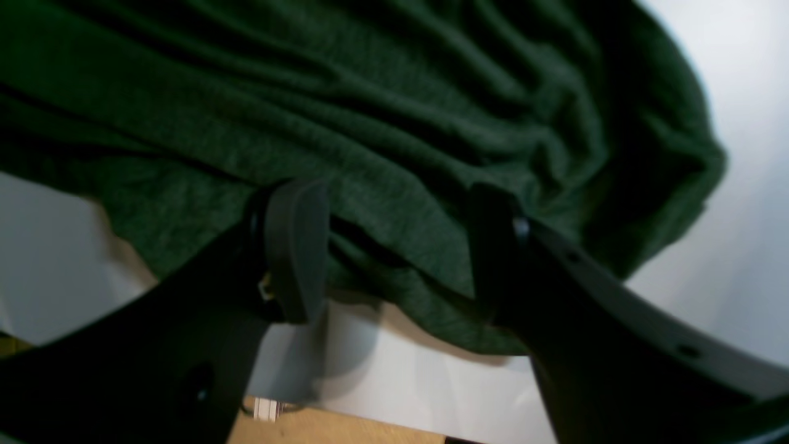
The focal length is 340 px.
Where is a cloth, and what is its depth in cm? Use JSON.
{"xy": [179, 102], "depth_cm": 16.4}
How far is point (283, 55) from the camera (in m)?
0.164
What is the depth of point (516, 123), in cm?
16.5
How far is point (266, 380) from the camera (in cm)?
17.6
